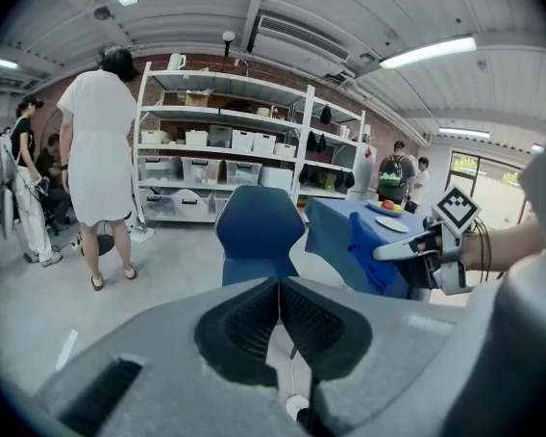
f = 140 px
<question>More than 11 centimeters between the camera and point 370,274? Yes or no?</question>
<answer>Yes</answer>
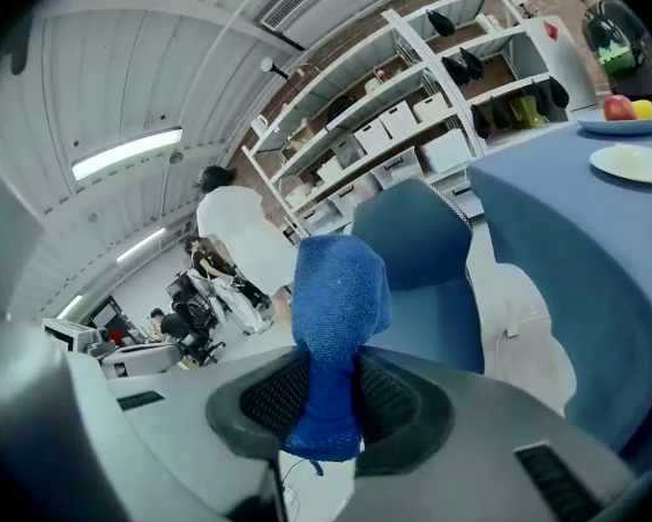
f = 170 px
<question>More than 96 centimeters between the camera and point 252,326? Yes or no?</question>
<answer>Yes</answer>
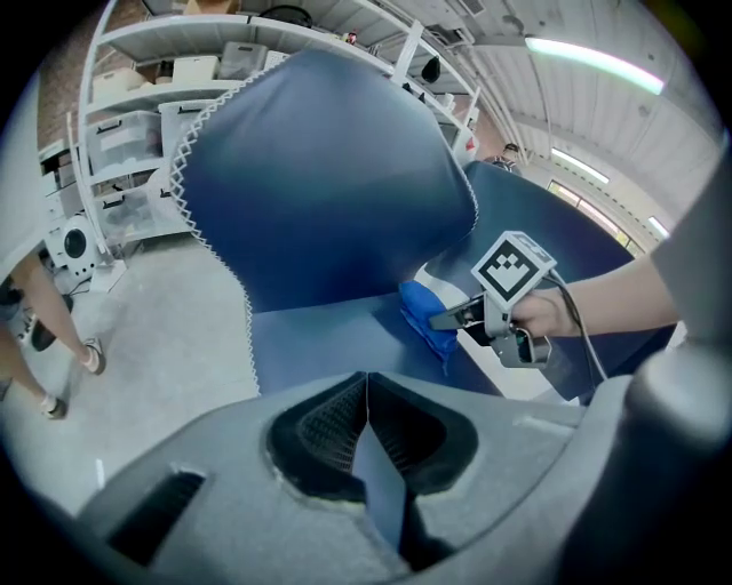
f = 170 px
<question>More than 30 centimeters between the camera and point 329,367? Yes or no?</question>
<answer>No</answer>
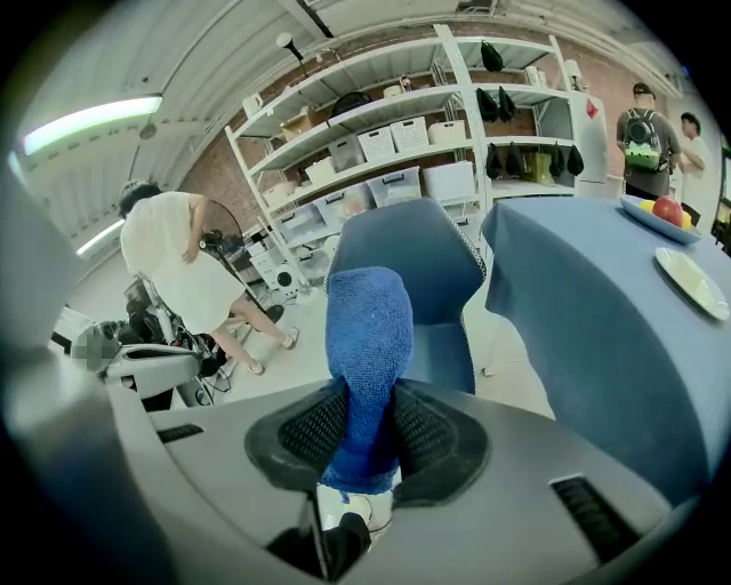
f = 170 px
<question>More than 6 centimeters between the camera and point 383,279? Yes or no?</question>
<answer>Yes</answer>
